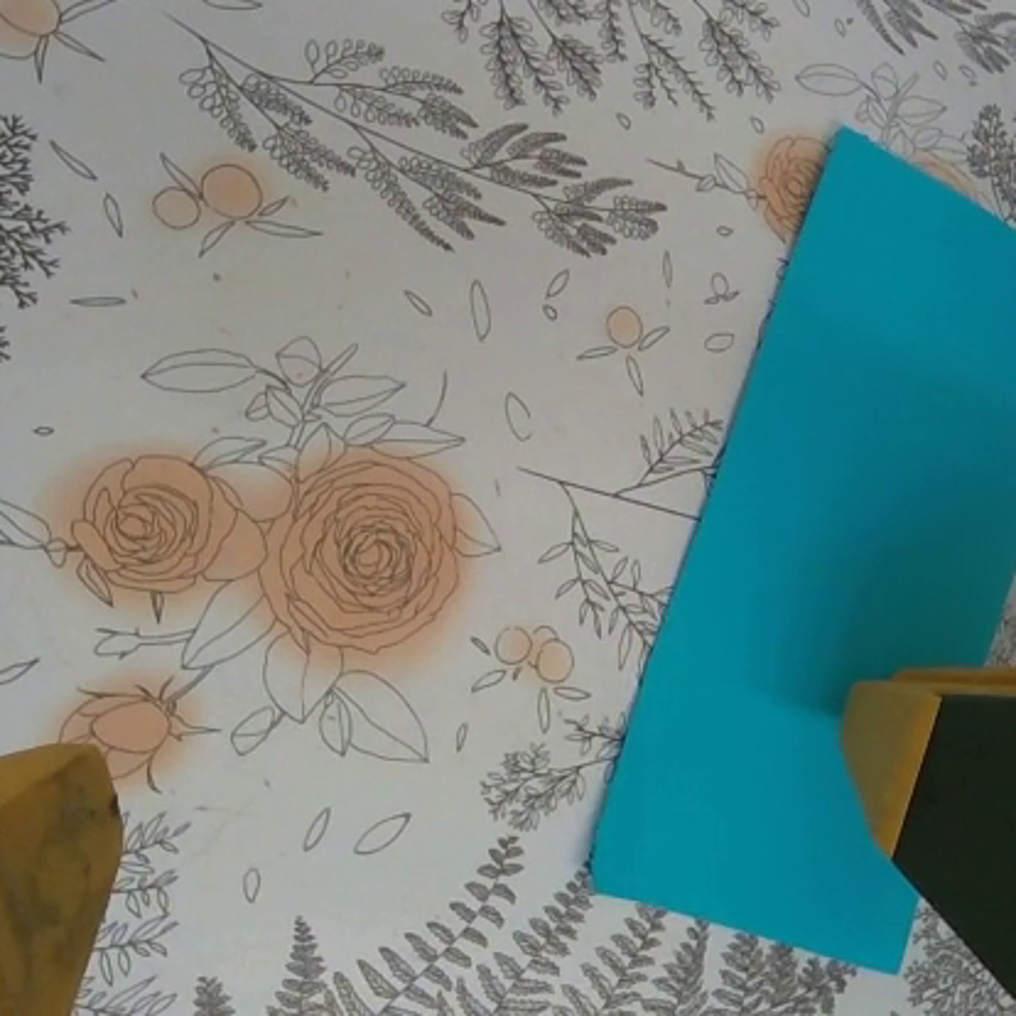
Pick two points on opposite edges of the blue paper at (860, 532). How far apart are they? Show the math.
Actual size ≈ 19.8 cm
Edge pixels: (740, 925), (963, 198)
Size in pixels = √((963 - 740)² + (925 - 198)²) = 760 px
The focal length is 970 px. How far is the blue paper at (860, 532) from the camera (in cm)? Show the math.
Depth = focal length × actual size / size in pixels = 970 × 19.8 / 760 = 25.3 cm
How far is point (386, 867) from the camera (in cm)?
19.8
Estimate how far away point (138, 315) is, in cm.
18.5
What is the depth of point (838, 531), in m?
0.245
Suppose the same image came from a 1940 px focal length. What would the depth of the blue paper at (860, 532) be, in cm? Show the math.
Depth = focal length × actual size / size in pixels = 1940 × 19.8 / 760 = 50.5 cm
